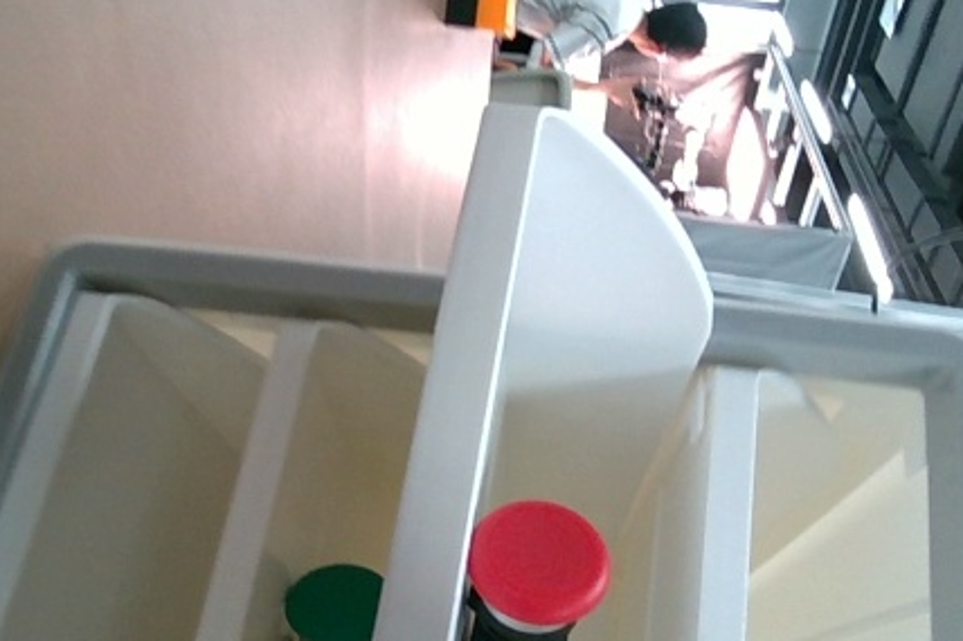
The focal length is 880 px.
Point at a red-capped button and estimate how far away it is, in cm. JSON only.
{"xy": [541, 567], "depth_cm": 17.2}
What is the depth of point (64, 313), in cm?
27.2
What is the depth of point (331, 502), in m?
0.317
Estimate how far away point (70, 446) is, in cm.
26.4
